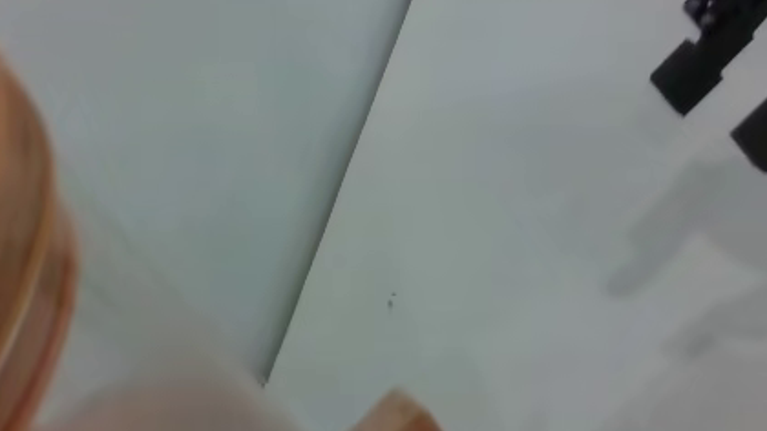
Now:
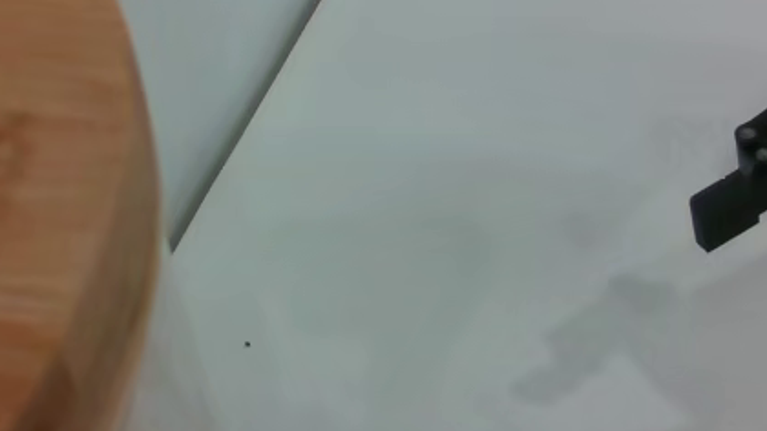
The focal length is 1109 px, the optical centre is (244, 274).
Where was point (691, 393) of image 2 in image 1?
out of view
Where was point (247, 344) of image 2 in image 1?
[390, 301]
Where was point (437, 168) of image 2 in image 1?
[538, 106]
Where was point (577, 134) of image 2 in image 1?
[664, 40]
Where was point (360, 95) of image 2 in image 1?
[463, 60]
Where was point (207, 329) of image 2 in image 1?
[357, 294]
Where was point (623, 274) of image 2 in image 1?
[718, 157]
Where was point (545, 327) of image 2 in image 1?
[650, 223]
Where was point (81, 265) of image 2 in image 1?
out of view
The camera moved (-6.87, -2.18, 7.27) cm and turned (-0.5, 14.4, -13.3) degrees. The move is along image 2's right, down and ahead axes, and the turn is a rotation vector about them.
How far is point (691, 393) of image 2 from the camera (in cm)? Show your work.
In image 1: out of view, so can't triangulate
Estimated depth ≈ 42.0 cm
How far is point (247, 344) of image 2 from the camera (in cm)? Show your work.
In image 1: (390, 301)
Lens distortion: small
Without the rotation = (390, 301) rotated by (0.5, -14.4, 13.3) degrees = (103, 292)
Parallax in x = 103 - 247 = -144 px
Pixels from centre = 103 - 244 = -141 px
Depth = (focal length * move right - pixels from centre * move ahead) / parallax = (1109 * (-6.87) - (-141) * 7.27) / (-144) = (-7618.83 - (-1025.07)) / (-144) = -6593.76 / (-144) = 45.8 cm
